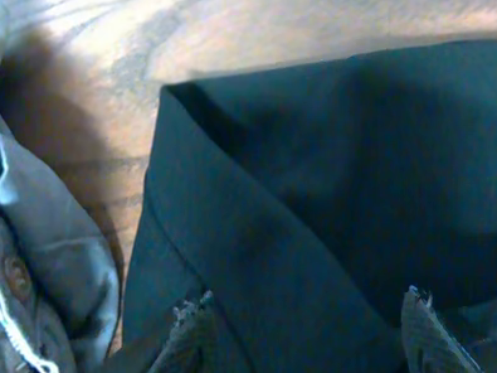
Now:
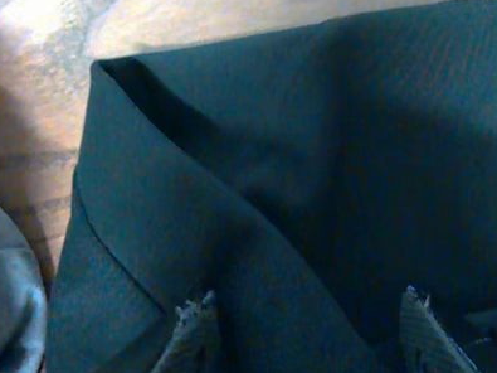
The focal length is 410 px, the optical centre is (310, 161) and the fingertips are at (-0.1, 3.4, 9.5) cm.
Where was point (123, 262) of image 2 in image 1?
[181, 251]
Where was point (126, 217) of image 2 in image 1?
[183, 213]
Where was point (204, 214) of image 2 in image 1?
[243, 211]
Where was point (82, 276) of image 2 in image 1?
[149, 261]
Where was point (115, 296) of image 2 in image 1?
[174, 278]
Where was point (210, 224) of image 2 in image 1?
[248, 219]
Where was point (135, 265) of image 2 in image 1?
[190, 253]
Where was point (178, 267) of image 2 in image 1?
[221, 255]
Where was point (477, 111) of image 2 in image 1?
[474, 130]
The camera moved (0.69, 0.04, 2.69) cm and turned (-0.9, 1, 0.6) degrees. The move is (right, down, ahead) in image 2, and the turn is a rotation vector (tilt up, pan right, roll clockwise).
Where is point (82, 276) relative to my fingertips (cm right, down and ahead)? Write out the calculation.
Match in image 1: (149, 261)
Lens distortion: small
With the camera's turn undone = (149, 261) rotated by (0.9, -1, -0.6) degrees = (142, 257)
Shift in x = 142 - 82 = 60 px
Pixels from centre = 142 - 310 = -168 px
Depth = (focal length · move right - pixels from centre · move ahead) / shift = (410 · 0.69 - (-168) · 2.69) / 60 = (282.9 - (-451.92)) / 60 = 734.82 / 60 = 12.2 cm
Right of the camera = (x - centre x) · depth / focal length = (82 - 310) · 12.2 / 410 = -6.8 cm
Down from the camera = (y - centre y) · depth / focal length = (276 - 161) · 12.2 / 410 = 3.4 cm
Offset = (right, down, depth) - fingertips = (-6.8, 3.4, 12.2) - (-0.1, 3.4, 9.5) = (-6.7, 0.0, 2.7) cm
Between the fingers? no
